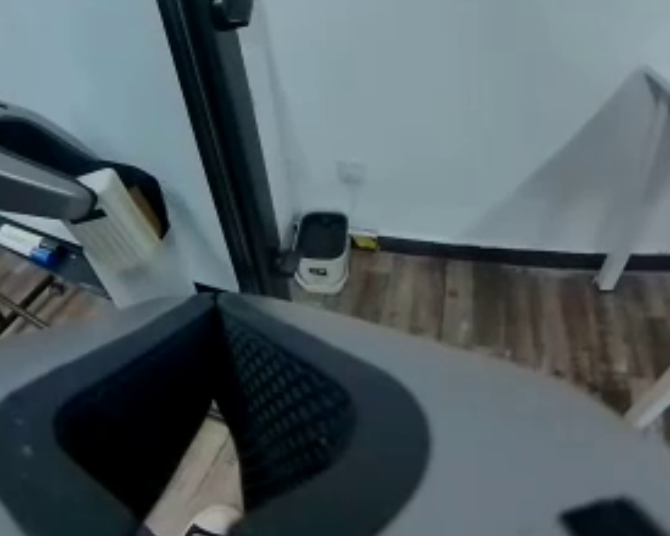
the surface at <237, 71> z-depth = 0.188 m
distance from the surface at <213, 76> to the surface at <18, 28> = 0.204 m
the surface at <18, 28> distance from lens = 0.179 m
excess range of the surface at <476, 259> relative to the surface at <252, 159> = 1.270 m
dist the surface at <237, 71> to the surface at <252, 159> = 0.063 m
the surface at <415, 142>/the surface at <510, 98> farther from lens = The surface at <415, 142>
